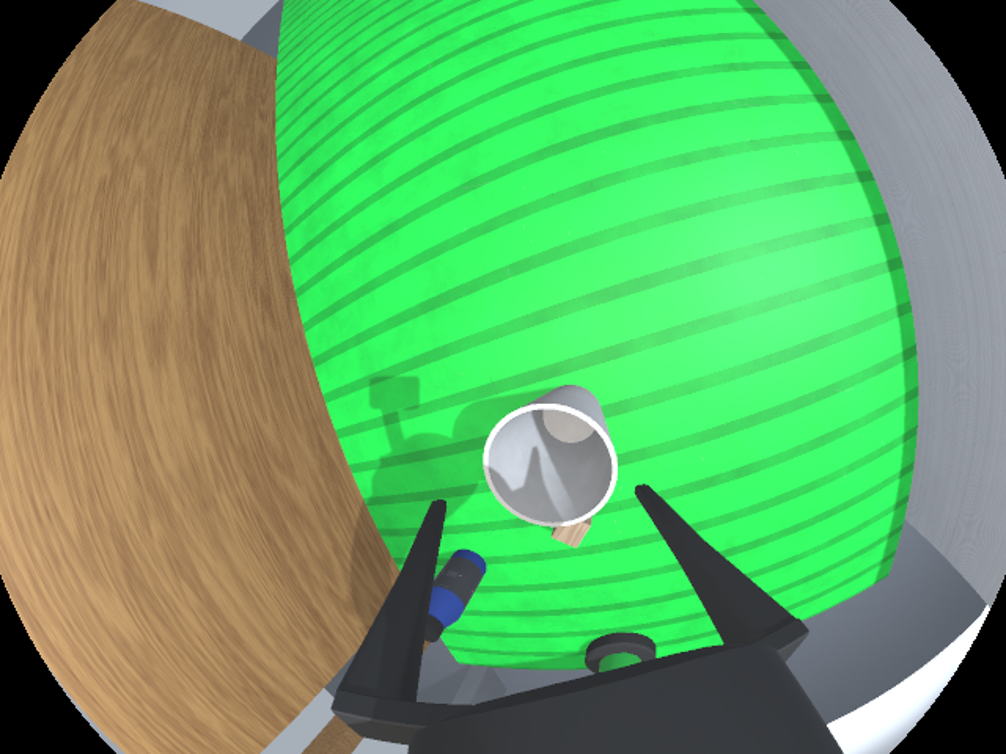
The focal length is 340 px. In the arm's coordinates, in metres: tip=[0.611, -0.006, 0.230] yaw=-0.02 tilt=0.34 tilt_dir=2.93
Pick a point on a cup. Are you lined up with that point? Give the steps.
Cup: at (552, 459)
Going straight down, the gripper lands at: (579, 403)
Error right in the picture ≈ -0.017 m
Error up in the picture ≈ -0.036 m
Picture right, in the arm's axes = (cos(yaw), sin(yaw)) = (cos(-0.02), sin(-0.02)) = (1.000, -0.020)
Picture up, in the arm's axes = (-sin(yaw), cos(yaw)) = (0.020, 1.000)
Move = error right × picture right + error up × picture up = -0.017 × (1.000, -0.020) + (-0.036) × (0.020, 1.000) = (-0.018, -0.036) m
New position = tip + move = (0.611, -0.006) + (-0.018, -0.036) = (0.593, -0.042) m
Distance to move = √((-0.018)² + (-0.036)²) = 0.040 m
Lined up (within 0.02 m)? 0.040 ≥ 0.02, so no
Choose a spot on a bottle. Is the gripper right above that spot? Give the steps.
Bottle: at (453, 591)
Going straight down, the gripper lands at: (579, 403)
Error right in the picture ≈ -0.105 m
Error up in the picture ≈ -0.177 m
Picture right, in the arm's axes = (cos(yaw), sin(yaw)) = (cos(-0.02), sin(-0.02)) = (1.000, -0.020)
Picture up, in the arm's axes = (-sin(yaw), cos(yaw)) = (0.020, 1.000)
Move = error right × picture right + error up × picture up = -0.105 × (1.000, -0.020) + (-0.177) × (0.020, 1.000) = (-0.109, -0.175) m
New position = tip + move = (0.611, -0.006) + (-0.109, -0.175) = (0.502, -0.181) m
Distance to move = √((-0.109)² + (-0.175)²) = 0.206 m
Lined up (within 0.02 m)? 0.206 ≥ 0.02, so no
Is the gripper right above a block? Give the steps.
Block: at (572, 533)
Going straight down, the gripper lands at: (579, 403)
Error right in the picture ≈ 0.000 m
Error up in the picture ≈ -0.109 m
Picture right, in the arm's axes = (cos(yaw), sin(yaw)) = (cos(-0.02), sin(-0.02)) = (1.000, -0.020)
Picture up, in the arm's axes = (-sin(yaw), cos(yaw)) = (0.020, 1.000)
Move = error right × picture right + error up × picture up = 0.000 × (1.000, -0.020) + (-0.109) × (0.020, 1.000) = (-0.002, -0.109) m
New position = tip + move = (0.611, -0.006) + (-0.002, -0.109) = (0.609, -0.115) m
Distance to move = √((-0.002)² + (-0.109)²) = 0.109 m
Lined up (within 0.02 m)? 0.109 ≥ 0.02, so no
